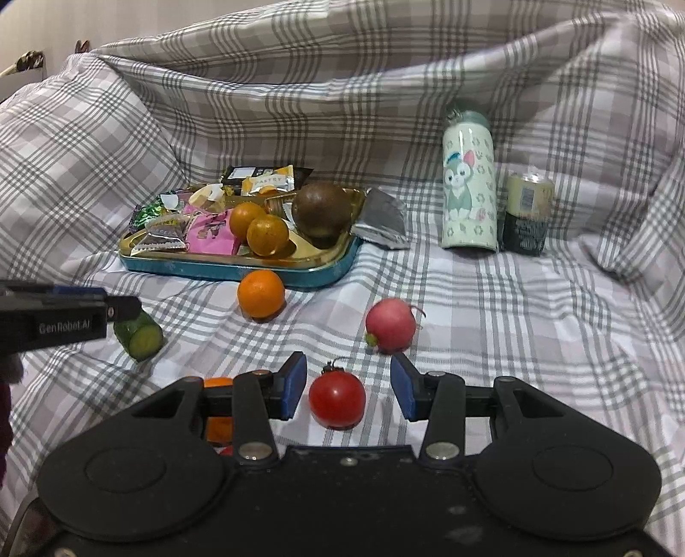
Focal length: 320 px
If something moved straight from the lens to each object at the same pace, which trip, to the silver wrapper or the red tomato near x=336, y=401, would be slower?
(A) the silver wrapper
(B) the red tomato
(A)
After applying np.flipud to the image, which would appear lower, the red tomato near x=336, y=401 or the silver wrapper?
(A) the red tomato
(B) the silver wrapper
(B)
